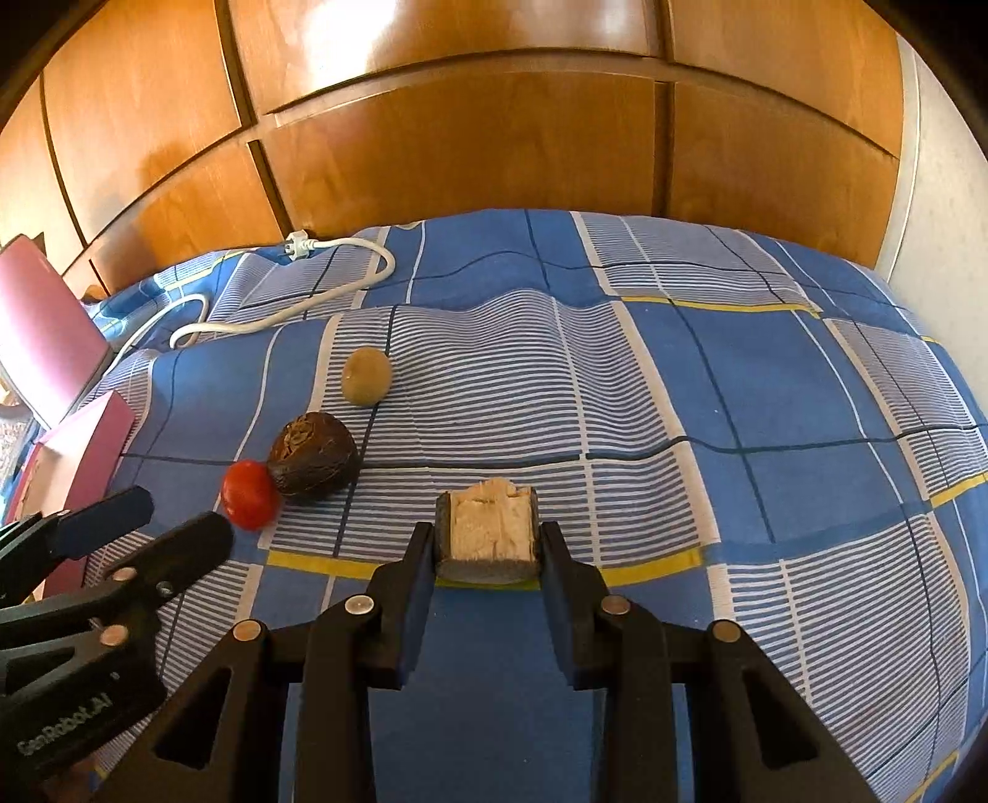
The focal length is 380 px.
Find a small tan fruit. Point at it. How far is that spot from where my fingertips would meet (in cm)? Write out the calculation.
Where the fingertips would meet: at (489, 536), depth ≈ 12.9 cm
Small tan fruit: at (365, 383), depth ≈ 16.9 cm
Forward = object depth - fingertip depth = 16.9 - 12.9 = 4.0 cm
Right of the fingertips ≈ -5.7 cm
Down from the fingertips ≈ -5.9 cm
Total distance = √(forward² + right² + down²) = √(4.0² + (-5.7)² + (-5.9)²) = 9.1 cm
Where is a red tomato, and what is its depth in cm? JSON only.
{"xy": [248, 495], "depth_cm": 13.1}
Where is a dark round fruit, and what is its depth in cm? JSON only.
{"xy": [313, 458], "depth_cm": 13.7}
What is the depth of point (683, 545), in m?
0.11
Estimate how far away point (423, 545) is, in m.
0.10
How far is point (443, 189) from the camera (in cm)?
30.4
